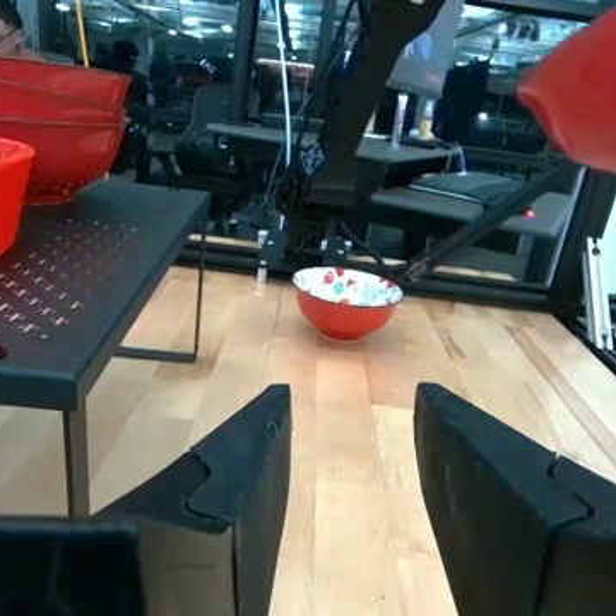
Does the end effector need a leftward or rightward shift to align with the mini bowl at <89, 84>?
left

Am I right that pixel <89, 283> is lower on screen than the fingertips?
no

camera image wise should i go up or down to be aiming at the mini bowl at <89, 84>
up

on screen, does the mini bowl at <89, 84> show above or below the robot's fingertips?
above

